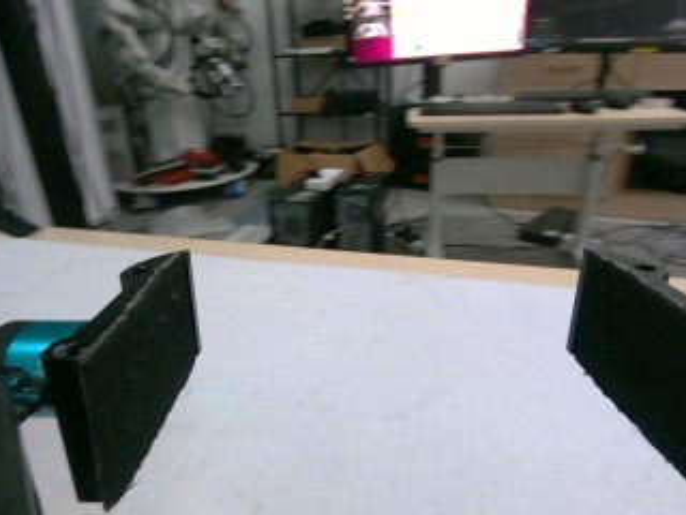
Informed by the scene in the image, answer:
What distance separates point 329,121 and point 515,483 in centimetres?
331.7

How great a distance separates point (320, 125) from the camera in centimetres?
339.5

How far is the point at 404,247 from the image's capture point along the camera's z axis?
220.2 centimetres

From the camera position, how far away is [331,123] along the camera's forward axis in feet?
11.046

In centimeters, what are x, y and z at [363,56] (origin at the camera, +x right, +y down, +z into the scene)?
(7.3, -72.9, 169.0)

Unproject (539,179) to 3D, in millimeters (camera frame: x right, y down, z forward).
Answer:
(800, -320, 1913)

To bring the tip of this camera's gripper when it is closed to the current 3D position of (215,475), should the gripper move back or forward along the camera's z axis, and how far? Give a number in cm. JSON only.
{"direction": "forward", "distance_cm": 14.0}

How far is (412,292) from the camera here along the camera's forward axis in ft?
1.415

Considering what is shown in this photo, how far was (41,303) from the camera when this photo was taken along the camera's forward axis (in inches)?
17.23

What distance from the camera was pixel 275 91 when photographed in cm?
320.1

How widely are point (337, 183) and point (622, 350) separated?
1834mm

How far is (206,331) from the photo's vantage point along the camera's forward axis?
0.386 m

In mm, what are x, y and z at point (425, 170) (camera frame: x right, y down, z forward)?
(504, -533, 2869)

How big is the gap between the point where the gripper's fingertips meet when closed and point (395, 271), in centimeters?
36.4

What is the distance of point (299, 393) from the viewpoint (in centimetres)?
31.0

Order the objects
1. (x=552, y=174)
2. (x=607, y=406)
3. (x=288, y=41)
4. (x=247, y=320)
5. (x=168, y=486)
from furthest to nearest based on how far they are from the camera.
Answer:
(x=288, y=41) > (x=552, y=174) > (x=247, y=320) > (x=607, y=406) > (x=168, y=486)

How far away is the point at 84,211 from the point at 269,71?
2238 millimetres

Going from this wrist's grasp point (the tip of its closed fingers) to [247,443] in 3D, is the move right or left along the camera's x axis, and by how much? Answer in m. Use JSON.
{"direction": "left", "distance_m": 0.063}

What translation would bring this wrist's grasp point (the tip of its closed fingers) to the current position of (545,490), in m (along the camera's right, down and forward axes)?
(0.096, 0.112, 0.125)

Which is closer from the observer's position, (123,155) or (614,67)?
(614,67)

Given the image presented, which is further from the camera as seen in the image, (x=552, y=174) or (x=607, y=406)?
(x=552, y=174)

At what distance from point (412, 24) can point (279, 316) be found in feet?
5.013

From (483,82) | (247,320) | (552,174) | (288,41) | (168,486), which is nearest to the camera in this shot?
(168,486)

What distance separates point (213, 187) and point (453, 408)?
2998mm

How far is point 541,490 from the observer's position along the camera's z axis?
0.238m

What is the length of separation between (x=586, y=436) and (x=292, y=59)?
3.443 metres
